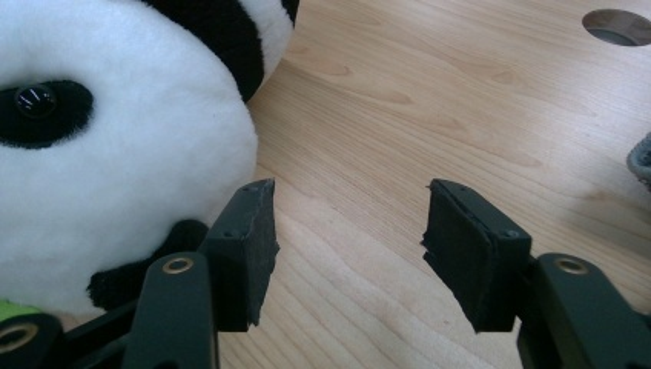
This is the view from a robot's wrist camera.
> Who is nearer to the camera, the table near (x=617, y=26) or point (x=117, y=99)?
point (x=117, y=99)
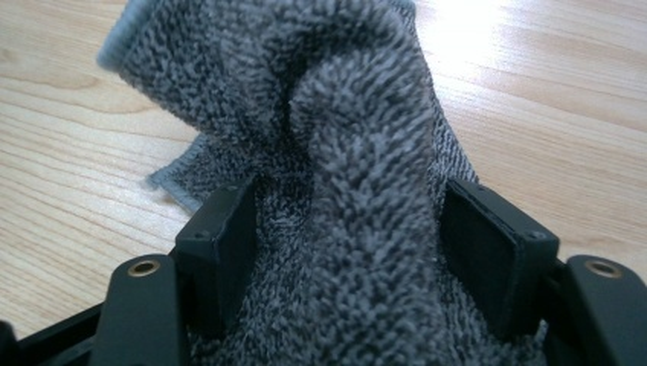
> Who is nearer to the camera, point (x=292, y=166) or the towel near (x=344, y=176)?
the towel near (x=344, y=176)
